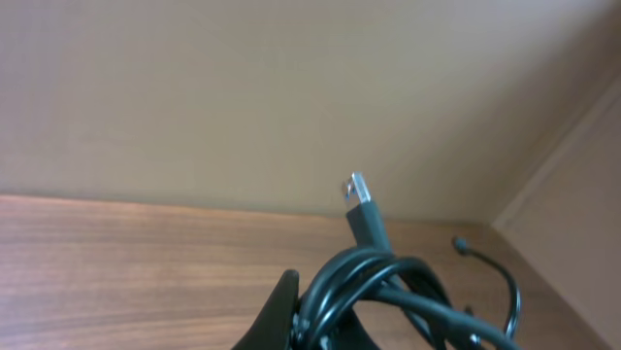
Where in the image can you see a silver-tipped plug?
[359, 190]

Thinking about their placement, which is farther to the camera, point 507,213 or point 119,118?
point 507,213

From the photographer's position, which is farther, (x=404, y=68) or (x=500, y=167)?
(x=500, y=167)

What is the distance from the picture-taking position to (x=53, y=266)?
436mm

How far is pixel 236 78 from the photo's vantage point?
50.7 centimetres

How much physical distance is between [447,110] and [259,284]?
0.499 m

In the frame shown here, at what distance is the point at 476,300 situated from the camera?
2.112 ft

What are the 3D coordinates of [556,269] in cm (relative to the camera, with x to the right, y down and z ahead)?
(60.3, 23.1, 76.4)

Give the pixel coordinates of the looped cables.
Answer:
(377,286)

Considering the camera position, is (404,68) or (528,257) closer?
(404,68)

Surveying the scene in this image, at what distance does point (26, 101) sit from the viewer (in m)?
0.447

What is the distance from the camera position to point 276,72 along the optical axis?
20.36 inches

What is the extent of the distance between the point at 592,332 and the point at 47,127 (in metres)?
1.111

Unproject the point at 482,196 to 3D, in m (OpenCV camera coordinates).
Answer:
(0.462, 0.057, 0.843)

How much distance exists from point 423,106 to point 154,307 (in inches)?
22.80

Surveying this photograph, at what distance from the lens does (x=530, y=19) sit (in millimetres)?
570

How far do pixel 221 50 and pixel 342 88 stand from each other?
0.212 meters

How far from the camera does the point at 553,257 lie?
77.4cm

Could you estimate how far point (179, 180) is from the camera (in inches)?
23.16
